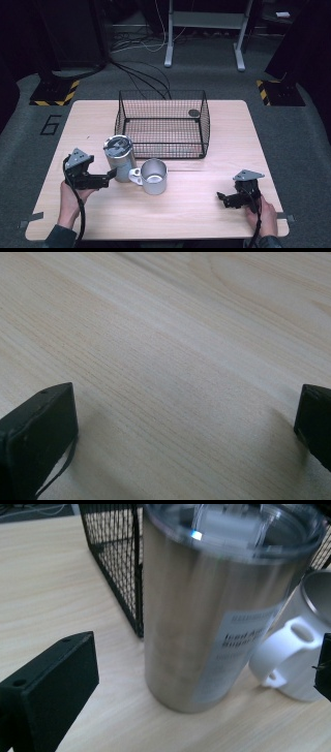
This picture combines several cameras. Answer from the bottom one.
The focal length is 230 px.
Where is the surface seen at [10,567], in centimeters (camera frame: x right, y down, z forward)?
(-20.8, -8.2, 32.2)

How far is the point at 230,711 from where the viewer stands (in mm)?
206

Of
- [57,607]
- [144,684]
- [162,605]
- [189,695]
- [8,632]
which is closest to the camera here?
[162,605]

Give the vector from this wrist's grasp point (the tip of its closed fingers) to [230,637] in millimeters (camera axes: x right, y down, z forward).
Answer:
(16, -2, 10)

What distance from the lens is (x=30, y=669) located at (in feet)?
0.217

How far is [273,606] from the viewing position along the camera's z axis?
0.365 ft

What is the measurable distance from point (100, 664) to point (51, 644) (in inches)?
2.28

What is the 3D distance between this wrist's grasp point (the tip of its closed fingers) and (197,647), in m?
0.019

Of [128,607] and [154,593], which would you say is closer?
[154,593]

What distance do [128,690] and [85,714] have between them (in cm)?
4.1

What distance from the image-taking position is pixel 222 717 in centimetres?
20.2

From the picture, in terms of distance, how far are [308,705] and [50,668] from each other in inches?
9.36

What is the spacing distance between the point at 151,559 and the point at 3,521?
79.08 inches

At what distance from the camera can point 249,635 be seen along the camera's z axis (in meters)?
0.124

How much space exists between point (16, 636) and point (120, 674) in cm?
11.9

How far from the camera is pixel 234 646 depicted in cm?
12.8

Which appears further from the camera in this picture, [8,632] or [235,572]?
[8,632]

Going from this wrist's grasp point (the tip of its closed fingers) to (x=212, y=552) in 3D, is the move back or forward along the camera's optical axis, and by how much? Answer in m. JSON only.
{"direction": "back", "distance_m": 0.024}

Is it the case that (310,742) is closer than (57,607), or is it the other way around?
(310,742)

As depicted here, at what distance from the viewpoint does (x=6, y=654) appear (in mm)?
234

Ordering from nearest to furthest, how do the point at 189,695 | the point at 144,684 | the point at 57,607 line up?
the point at 189,695, the point at 144,684, the point at 57,607

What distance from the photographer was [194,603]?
0.110m

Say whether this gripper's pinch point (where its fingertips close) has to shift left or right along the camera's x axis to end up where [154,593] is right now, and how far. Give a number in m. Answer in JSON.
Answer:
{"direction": "left", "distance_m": 0.026}

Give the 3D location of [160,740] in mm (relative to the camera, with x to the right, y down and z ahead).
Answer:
(-4, 94, 189)

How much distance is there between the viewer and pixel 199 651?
0.134 m

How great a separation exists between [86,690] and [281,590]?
96 millimetres

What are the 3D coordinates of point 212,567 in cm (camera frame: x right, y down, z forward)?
(2.0, -2.5, 9.2)
